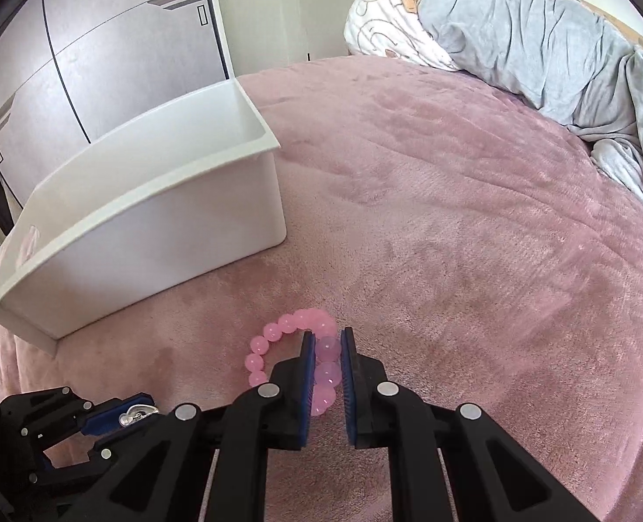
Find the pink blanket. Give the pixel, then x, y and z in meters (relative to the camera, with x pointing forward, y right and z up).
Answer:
(481, 263), at (0.181, 0.123, -0.001)

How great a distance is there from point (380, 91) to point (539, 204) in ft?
1.127

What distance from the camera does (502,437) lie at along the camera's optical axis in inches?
1.92

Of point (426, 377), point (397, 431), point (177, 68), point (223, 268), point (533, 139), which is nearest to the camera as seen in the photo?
point (397, 431)

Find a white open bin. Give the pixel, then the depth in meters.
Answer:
(154, 223), 0.142 meters

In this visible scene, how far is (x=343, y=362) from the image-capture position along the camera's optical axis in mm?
99

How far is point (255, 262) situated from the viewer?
0.682 feet

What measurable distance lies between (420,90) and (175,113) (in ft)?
1.463

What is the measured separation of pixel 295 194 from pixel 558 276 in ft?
0.836

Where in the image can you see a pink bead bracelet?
(324, 374)

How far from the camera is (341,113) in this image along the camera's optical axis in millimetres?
358

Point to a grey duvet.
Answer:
[569, 67]

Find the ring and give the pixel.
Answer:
[137, 412]

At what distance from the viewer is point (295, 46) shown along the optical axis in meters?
1.827

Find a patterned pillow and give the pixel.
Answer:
[385,26]

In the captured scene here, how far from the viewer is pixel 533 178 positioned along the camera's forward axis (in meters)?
0.253

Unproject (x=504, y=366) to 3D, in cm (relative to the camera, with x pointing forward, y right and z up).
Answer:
(12.9, 11.3, -6.5)

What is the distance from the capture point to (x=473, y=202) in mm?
229

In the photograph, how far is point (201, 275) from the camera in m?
0.204

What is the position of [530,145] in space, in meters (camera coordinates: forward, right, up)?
(0.313, 0.343, 0.196)

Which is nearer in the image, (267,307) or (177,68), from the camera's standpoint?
(267,307)

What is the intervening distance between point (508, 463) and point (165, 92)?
177.2 cm

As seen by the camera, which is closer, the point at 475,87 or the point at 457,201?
the point at 457,201
